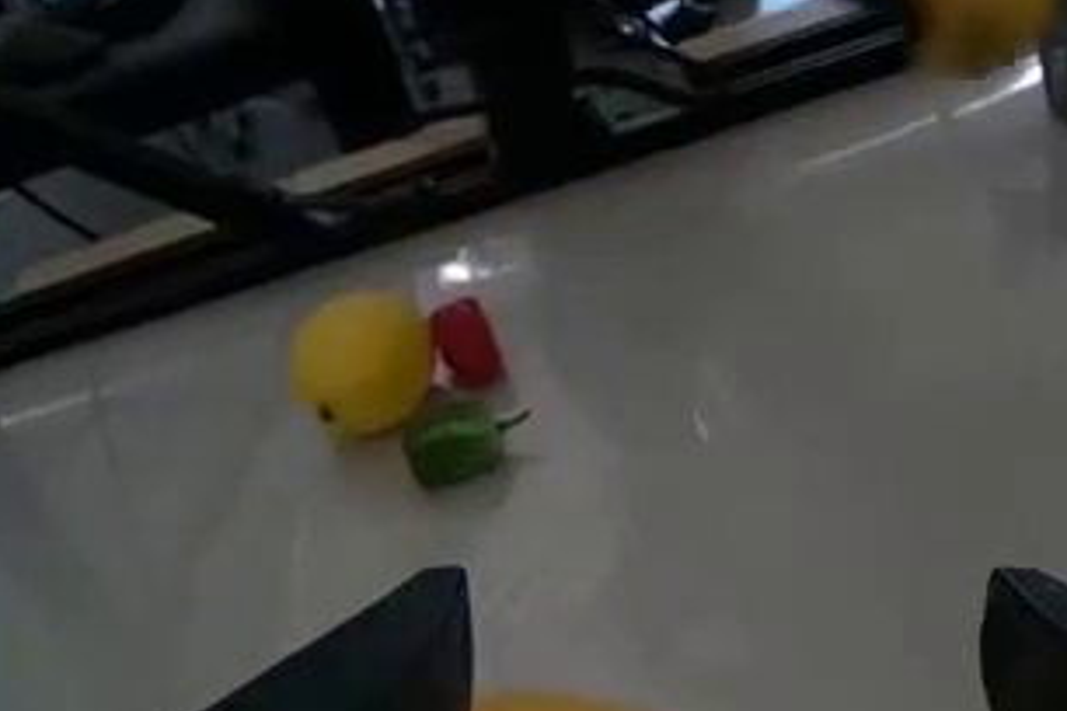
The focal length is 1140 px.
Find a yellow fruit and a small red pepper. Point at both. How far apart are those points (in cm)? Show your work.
Yellow fruit: at (364, 360), depth ≈ 42.2 cm
Small red pepper: at (465, 339), depth ≈ 44.3 cm
Difference in the image plane ≈ 3.6 cm
Depth difference = 44.3 − 42.2 = 2.1 cm
Straight-line distance = √(difference in the image plane² + depth difference²) = √(3.6² + 2.1²) = 4.2 cm
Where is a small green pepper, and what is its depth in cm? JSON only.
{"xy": [458, 437], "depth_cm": 39.0}
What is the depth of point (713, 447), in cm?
38.1
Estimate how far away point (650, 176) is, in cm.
56.7
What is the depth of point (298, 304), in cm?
55.8
